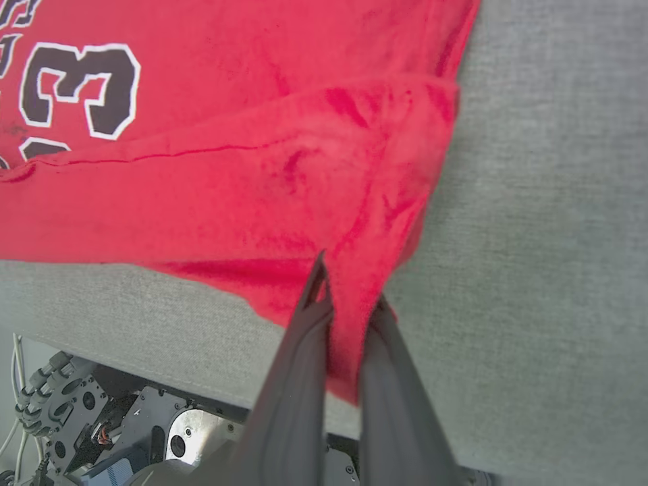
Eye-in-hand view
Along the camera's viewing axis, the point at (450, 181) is 11 cm out.
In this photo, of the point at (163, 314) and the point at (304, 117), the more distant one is the point at (163, 314).
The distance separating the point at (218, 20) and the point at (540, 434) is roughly 20 cm.
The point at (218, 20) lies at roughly 13 cm from the camera.
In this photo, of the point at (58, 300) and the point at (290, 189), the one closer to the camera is the point at (290, 189).
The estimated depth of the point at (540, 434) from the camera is 11 cm.
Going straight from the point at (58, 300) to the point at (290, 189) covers 17 cm.
